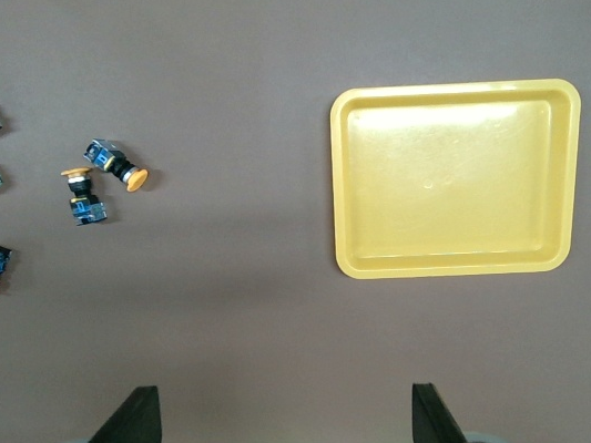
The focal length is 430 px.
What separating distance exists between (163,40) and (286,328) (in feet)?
1.48

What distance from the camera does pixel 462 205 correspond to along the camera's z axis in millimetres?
610

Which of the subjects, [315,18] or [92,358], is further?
[92,358]

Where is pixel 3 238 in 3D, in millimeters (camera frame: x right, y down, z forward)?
(-444, 27, 669)

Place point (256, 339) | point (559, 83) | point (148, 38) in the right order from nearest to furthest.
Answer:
point (559, 83)
point (148, 38)
point (256, 339)

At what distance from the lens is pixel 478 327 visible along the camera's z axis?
0.64 meters

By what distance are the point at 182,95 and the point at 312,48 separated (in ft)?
0.63

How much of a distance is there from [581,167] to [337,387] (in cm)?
48.8

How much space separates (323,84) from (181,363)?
0.48m

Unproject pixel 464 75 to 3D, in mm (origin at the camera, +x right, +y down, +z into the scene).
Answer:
(230, -199, 580)

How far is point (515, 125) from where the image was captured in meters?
0.59

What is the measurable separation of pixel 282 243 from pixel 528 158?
372 mm

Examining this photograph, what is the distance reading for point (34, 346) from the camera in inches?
27.46

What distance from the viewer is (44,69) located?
2.034ft

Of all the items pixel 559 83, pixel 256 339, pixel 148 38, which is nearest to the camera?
pixel 559 83

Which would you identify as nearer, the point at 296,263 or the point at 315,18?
the point at 315,18

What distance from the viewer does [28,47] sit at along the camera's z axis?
2.023ft

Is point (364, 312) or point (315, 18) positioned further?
point (364, 312)

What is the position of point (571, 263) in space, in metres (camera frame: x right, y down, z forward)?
(0.410, 0.062, 0.613)

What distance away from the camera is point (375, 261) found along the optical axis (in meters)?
0.62

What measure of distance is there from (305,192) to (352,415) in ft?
1.22

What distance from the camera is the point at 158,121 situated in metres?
0.62

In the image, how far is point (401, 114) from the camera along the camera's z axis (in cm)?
59.6
